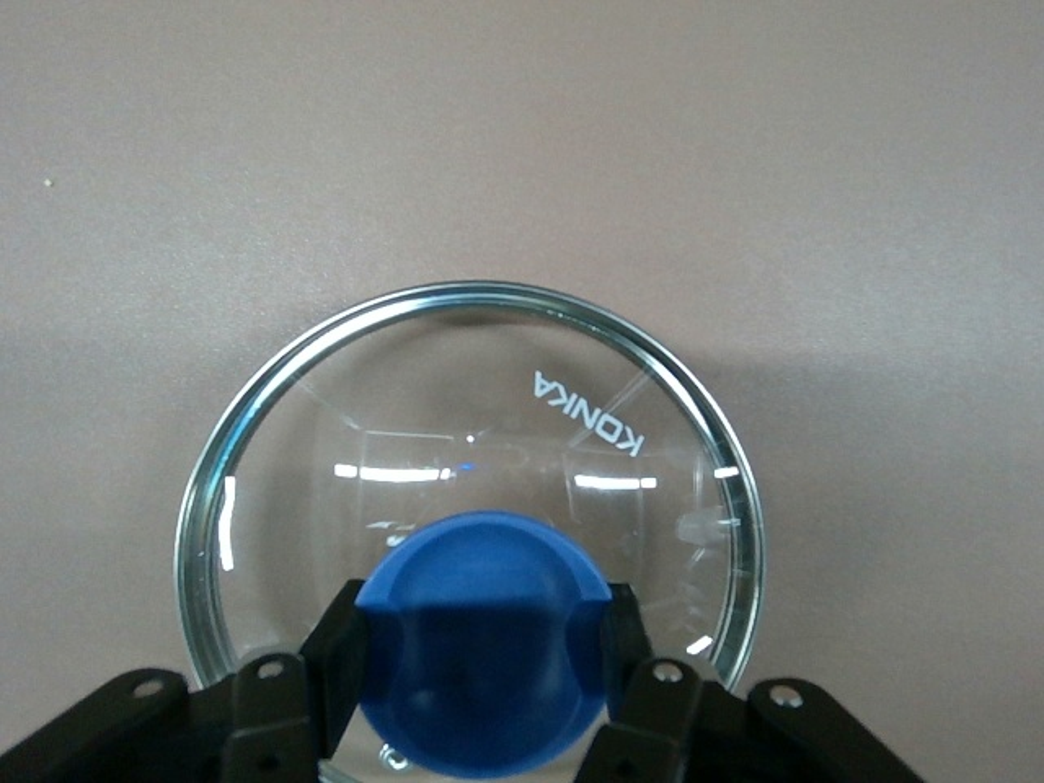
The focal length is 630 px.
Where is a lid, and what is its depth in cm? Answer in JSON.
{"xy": [444, 400], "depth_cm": 20.9}
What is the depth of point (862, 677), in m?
0.243
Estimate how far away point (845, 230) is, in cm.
22.8
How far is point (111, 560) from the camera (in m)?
0.215
